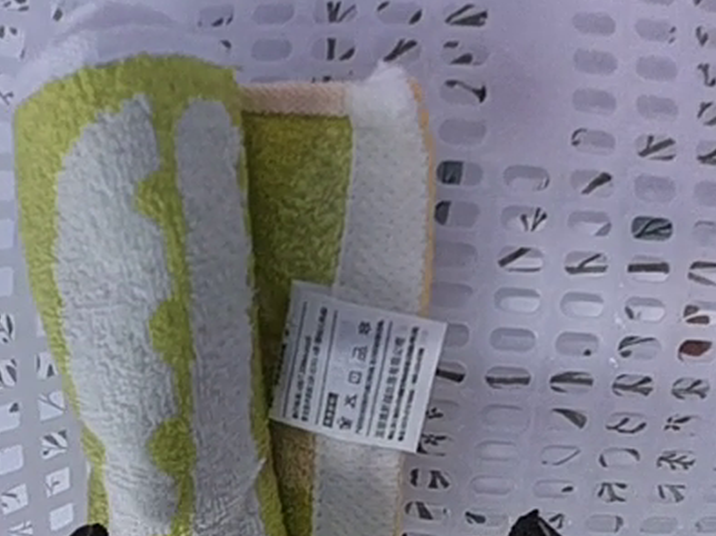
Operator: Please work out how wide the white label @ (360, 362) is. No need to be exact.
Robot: 3 cm
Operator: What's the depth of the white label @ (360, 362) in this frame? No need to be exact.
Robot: 12 cm
